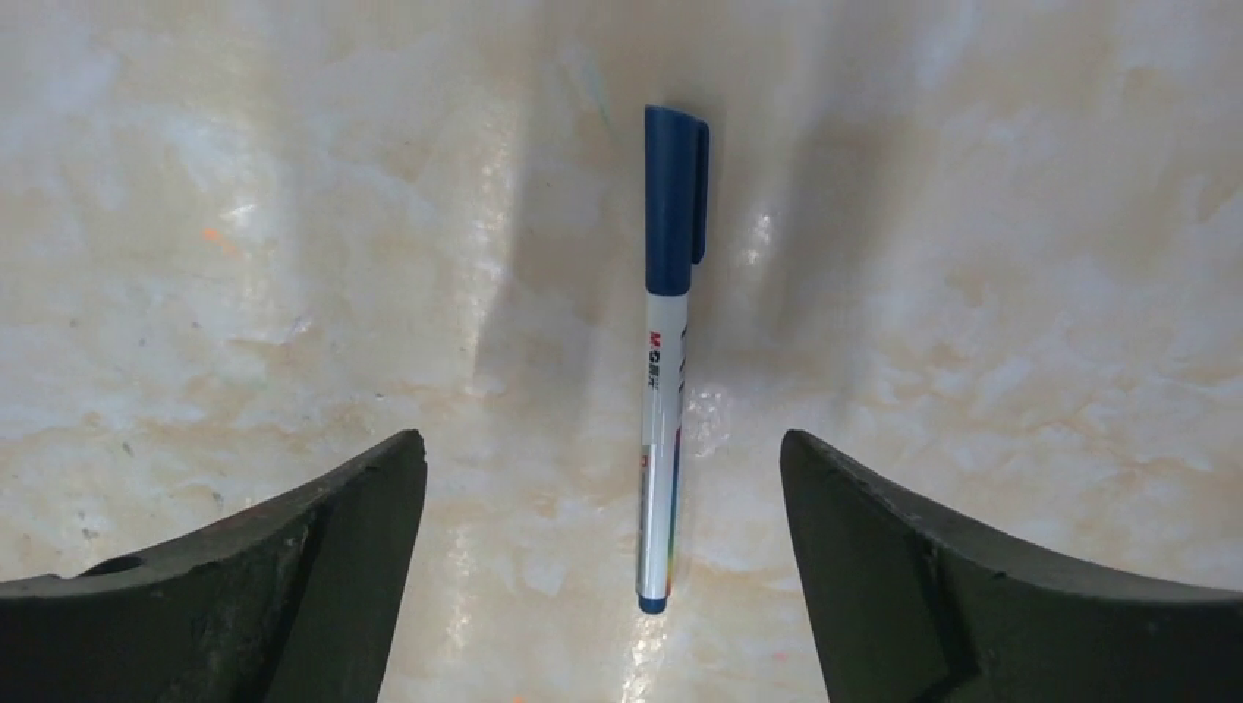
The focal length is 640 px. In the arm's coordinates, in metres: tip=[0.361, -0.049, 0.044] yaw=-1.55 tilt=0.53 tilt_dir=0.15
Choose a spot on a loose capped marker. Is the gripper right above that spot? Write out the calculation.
Loose capped marker: at (667, 368)
Where the gripper would land: (613, 398)
Error right in the picture ≈ 0.014 m
Error up in the picture ≈ 0.013 m
Picture right, in the arm's axes = (cos(yaw), sin(yaw)) = (cos(-1.55), sin(-1.55)) = (0.021, -1.000)
Picture up, in the arm's axes = (-sin(yaw), cos(yaw)) = (1.000, 0.021)
Move = error right · picture right + error up · picture up = 0.014 · (0.021, -1.000) + 0.013 · (1.000, 0.021) = (0.013, -0.014) m
Goal = tip + move = (0.361, -0.049) + (0.013, -0.014) = (0.374, -0.063) m
Distance to move = √(0.013² + (-0.014)²) = 0.019 m
Lined up (within 0.02 m)? 0.019 < 0.02, so yes
